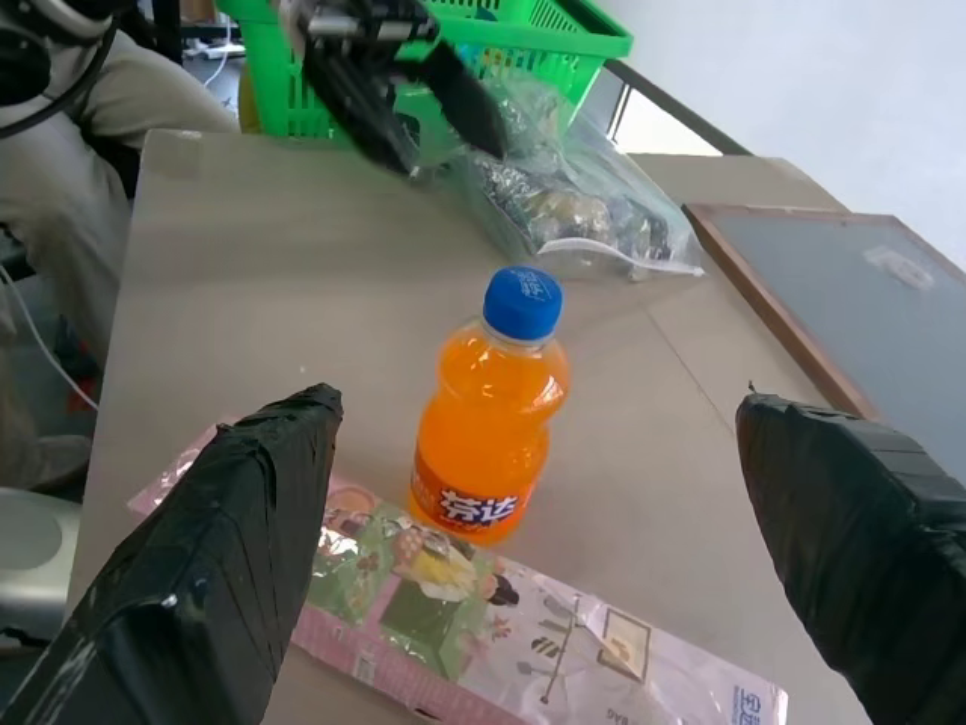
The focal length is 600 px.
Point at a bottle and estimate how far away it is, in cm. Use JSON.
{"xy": [504, 370], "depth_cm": 22.9}
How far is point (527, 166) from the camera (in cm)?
45.7
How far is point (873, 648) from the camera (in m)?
0.068
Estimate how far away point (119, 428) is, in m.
0.318
